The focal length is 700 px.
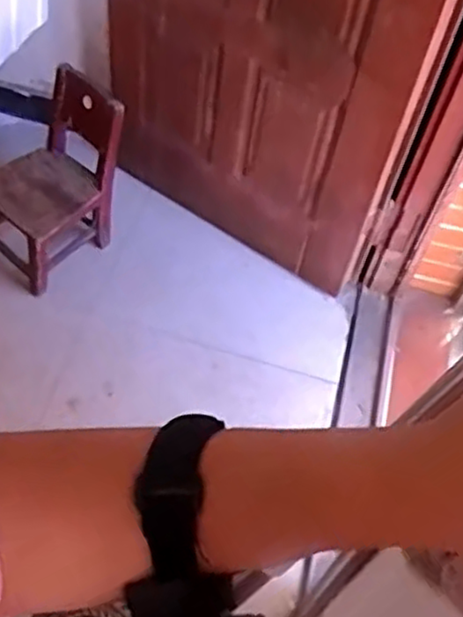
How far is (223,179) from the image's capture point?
1.689 metres

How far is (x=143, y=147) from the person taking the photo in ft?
5.917

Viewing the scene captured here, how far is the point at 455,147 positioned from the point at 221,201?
58.1 cm

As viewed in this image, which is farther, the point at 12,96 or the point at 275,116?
the point at 12,96

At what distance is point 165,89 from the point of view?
64.15 inches

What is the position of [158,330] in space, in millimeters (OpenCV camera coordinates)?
(-179, 53, 1703)

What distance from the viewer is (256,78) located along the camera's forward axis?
1424 mm

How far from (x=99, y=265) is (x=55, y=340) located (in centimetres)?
21.7

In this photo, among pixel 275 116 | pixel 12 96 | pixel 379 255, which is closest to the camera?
pixel 275 116

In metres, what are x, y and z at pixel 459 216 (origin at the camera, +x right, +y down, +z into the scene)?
(0.476, -0.197, 1.518)

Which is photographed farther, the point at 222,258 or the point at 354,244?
the point at 222,258

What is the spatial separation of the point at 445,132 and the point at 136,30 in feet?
2.347

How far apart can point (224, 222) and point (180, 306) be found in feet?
0.810

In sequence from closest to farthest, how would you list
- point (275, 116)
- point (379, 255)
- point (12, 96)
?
point (275, 116)
point (379, 255)
point (12, 96)

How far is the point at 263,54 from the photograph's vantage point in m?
1.368

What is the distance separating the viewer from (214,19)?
1.388 metres

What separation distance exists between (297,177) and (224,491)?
4.286 feet

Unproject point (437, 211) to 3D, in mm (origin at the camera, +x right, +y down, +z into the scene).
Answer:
(429, -206, 1504)

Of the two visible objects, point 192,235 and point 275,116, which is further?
point 192,235

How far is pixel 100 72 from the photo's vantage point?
172.1 cm

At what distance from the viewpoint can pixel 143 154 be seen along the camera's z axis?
1.813 m

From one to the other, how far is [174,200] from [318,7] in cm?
67.3

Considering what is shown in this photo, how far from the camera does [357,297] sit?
5.792 ft
